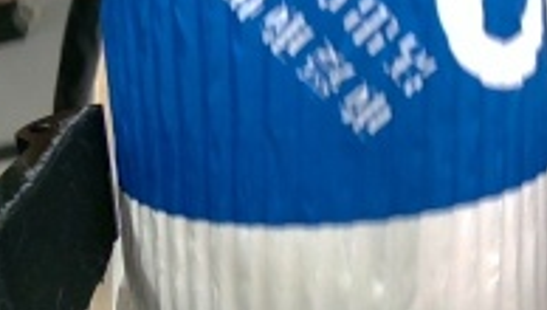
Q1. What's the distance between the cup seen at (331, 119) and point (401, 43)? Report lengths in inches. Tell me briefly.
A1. Straight-line distance, the cup seen at (331, 119) to point (401, 43): 0.5 in.

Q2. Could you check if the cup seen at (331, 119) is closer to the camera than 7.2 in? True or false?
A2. true

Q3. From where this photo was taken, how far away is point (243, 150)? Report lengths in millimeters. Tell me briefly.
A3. Point (243, 150) lies at roughly 76 mm from the camera.

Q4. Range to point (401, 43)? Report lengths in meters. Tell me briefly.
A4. Along the camera's viewing axis, point (401, 43) is 0.072 m out.

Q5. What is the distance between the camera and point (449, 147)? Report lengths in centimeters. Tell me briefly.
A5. Point (449, 147) appears at a camera distance of 7.6 cm.

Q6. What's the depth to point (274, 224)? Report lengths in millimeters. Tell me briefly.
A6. The camera sees point (274, 224) at a depth of 77 mm.

